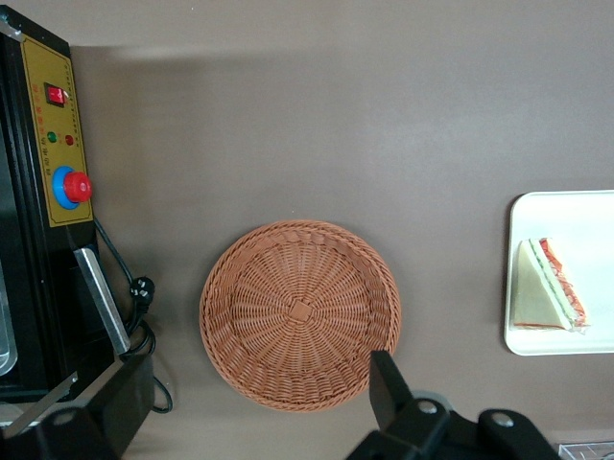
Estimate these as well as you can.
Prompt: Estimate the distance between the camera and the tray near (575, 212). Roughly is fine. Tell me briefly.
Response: It's about 0.58 metres away.

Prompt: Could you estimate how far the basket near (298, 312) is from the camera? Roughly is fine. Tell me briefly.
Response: Looks like 0.58 metres.

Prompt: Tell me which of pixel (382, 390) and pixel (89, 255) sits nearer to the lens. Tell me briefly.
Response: Closer: pixel (382, 390)

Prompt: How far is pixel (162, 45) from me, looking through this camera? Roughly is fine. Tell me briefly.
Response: About 0.54 metres from the camera.

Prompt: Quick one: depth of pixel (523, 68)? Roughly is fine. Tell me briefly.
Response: About 0.55 metres from the camera.

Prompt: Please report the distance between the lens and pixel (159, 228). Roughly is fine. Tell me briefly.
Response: Looks like 0.57 metres.

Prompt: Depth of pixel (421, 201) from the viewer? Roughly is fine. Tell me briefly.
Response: I'd estimate 0.57 metres.

